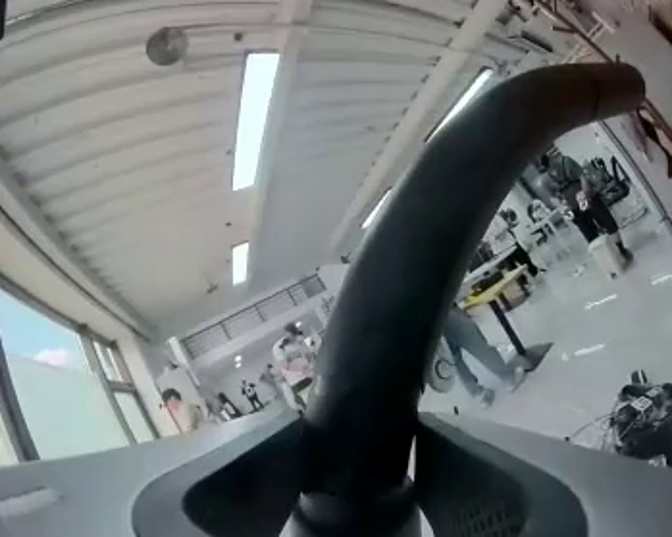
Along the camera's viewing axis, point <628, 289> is 5.8 ft out.
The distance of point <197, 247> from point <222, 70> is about 7.0 ft.
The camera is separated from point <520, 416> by 5.0 ft.
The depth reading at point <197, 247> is 10.7 ft.
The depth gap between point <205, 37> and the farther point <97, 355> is 4.0 ft.
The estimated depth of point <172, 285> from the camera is 12.1 ft.
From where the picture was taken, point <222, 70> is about 5.3 ft away.
